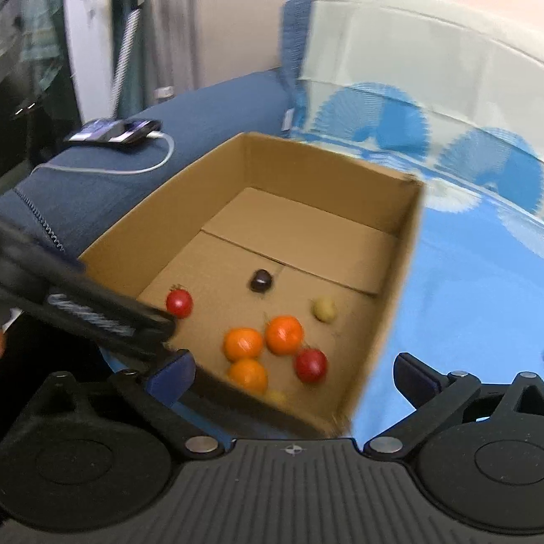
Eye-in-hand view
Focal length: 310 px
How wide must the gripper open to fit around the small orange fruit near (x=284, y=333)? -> Approximately 3.7 cm
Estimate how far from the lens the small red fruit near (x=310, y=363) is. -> Approximately 28.5 cm
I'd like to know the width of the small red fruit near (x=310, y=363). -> Approximately 3.2 cm
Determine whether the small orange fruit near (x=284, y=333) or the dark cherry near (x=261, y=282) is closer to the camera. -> The small orange fruit
